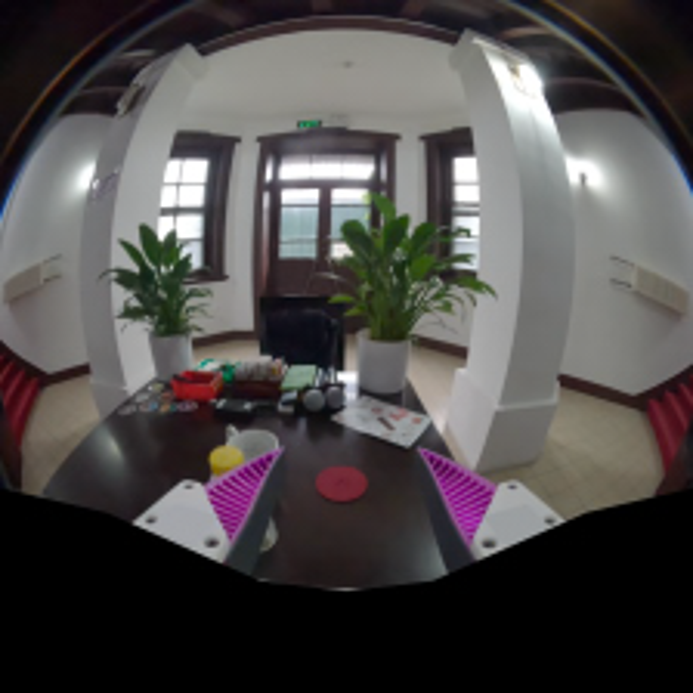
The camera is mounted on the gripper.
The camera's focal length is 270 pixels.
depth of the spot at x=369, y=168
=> Approx. 327.1 cm
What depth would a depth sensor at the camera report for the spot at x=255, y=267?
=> Approx. 331.5 cm
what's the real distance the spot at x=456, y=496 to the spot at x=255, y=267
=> Approx. 362.1 cm
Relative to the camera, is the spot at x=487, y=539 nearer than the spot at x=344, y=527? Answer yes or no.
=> Yes
